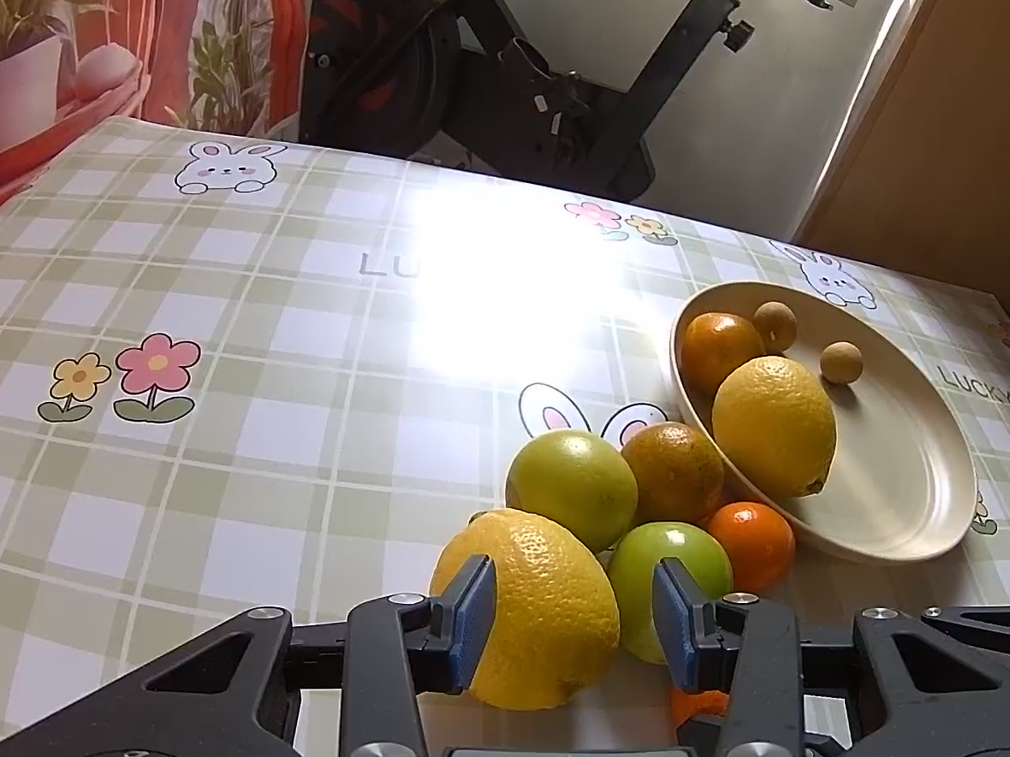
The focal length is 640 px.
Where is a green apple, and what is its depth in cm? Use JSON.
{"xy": [633, 561], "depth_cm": 20.2}
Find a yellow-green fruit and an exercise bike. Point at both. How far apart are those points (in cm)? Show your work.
Yellow-green fruit: pixel (567, 476), depth ≈ 21.0 cm
Exercise bike: pixel (391, 75), depth ≈ 98.7 cm
Difference across the image ≈ 70.5 cm
Depth difference = 98.7 - 21.0 = 77.7 cm
Distance = sqrt(difference across the image^2 + depth difference^2) = sqrt(70.5^2 + 77.7^2) = 104.9 cm
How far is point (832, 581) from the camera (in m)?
0.263
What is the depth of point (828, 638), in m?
0.092
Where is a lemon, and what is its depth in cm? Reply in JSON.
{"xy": [552, 639], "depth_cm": 16.4}
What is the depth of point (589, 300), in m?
0.350
